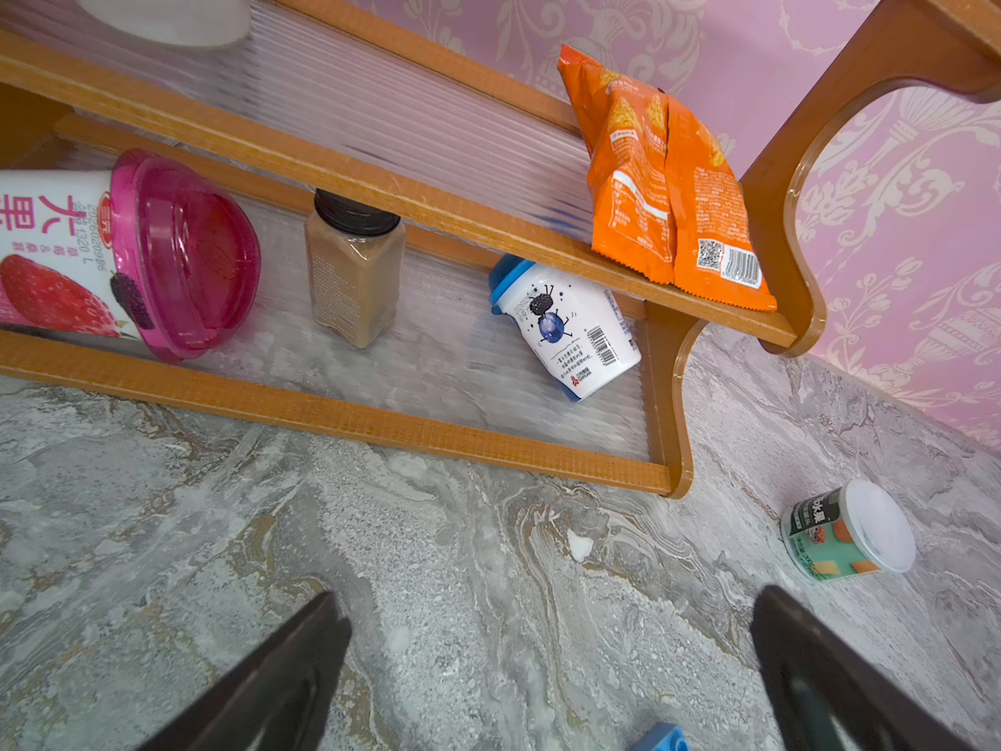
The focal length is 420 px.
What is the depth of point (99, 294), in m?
0.20
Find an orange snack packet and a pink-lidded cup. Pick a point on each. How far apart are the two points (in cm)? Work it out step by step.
Orange snack packet: at (620, 107), depth ≈ 21.7 cm
Pink-lidded cup: at (124, 251), depth ≈ 19.0 cm
Offset in the image plane ≈ 24.2 cm
Depth offset = 21.7 - 19.0 = 2.7 cm
Straight-line distance = sqrt(offset in the image plane^2 + depth offset^2) = sqrt(24.2^2 + 2.7^2) = 24.4 cm
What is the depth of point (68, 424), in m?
0.22
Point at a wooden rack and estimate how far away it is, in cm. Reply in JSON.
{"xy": [975, 48], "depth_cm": 17.5}
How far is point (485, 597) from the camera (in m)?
0.26
